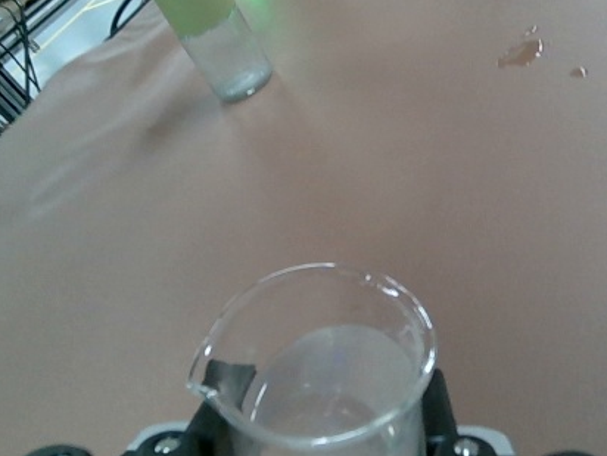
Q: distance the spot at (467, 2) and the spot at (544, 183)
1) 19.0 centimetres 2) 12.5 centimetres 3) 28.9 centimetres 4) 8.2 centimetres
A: 3) 28.9 centimetres
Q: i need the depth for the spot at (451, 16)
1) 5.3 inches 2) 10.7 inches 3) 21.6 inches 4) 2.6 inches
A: 3) 21.6 inches
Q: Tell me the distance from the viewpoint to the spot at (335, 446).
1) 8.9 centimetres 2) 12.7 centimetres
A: 2) 12.7 centimetres
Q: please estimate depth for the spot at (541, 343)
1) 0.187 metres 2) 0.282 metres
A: 2) 0.282 metres
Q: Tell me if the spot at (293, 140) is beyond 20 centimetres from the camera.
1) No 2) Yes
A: 2) Yes
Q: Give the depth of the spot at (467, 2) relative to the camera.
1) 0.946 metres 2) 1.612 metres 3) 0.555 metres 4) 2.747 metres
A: 3) 0.555 metres
